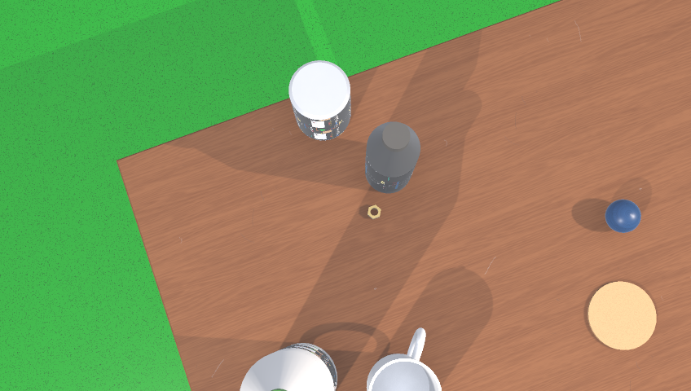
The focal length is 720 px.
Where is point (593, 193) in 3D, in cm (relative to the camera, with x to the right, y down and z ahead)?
(32.5, -0.3, 94.9)

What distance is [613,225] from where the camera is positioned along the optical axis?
0.91m

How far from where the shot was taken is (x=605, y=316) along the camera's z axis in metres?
0.92

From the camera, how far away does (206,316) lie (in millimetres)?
928

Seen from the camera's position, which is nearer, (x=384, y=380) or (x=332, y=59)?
(x=384, y=380)

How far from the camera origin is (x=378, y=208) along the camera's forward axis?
3.084ft

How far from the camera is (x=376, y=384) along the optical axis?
0.91 meters

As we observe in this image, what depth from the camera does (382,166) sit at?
818 mm

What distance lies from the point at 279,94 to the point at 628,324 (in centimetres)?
95.5

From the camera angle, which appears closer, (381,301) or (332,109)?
(332,109)

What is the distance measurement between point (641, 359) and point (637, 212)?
0.19m

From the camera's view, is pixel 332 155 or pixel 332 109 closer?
pixel 332 109

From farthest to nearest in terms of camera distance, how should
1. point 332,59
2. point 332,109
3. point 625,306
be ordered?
point 332,59
point 625,306
point 332,109

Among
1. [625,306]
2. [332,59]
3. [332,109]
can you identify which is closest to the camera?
[332,109]

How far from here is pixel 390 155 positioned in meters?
0.80

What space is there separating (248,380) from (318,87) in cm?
35.9

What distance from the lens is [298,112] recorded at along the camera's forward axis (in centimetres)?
86.2

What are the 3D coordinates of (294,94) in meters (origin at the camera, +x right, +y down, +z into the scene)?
(-0.061, -0.120, 0.861)

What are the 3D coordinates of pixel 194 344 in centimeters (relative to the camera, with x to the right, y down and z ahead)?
(-19.3, 18.9, 92.2)

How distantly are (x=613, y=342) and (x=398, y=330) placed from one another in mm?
271

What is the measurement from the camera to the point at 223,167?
960mm

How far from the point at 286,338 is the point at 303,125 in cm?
27.2

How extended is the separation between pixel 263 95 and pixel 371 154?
85.3 centimetres
